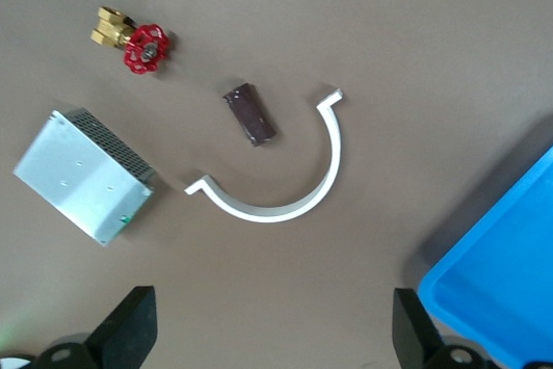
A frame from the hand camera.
Query: If someone behind the camera can't find the red handwheel, should I say check to the left or right of the small dark-brown block at pixel x=249, y=115?
Result: Left.
Query: Measuring horizontal pixel position from the image's left edge, is the white curved plastic clip farther from that edge than the red handwheel?
Result: Yes.
Query: Suppose the image is cut down the middle and the two halves trade places. Would the part of the grey metal box at pixel x=84, y=177 then sit in the right-hand half?
Result: Yes.
Query: Sorting the image centre and the grey metal box at pixel x=84, y=177 by x descending, which comes first, the object or the centre?
Result: The centre.
